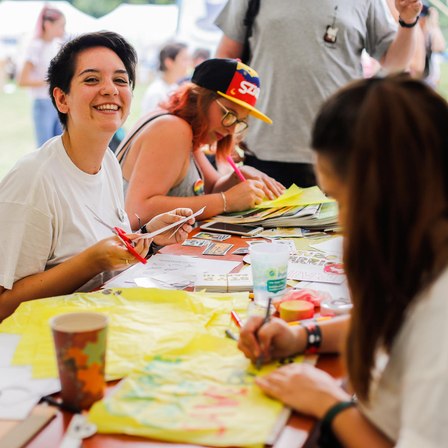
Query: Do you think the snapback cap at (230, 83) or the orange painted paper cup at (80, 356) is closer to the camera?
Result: The orange painted paper cup is nearer.
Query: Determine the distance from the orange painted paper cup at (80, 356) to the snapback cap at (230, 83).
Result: Straight line: 101.5 cm.
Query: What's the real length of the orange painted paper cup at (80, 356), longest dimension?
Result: close to 12.1 cm
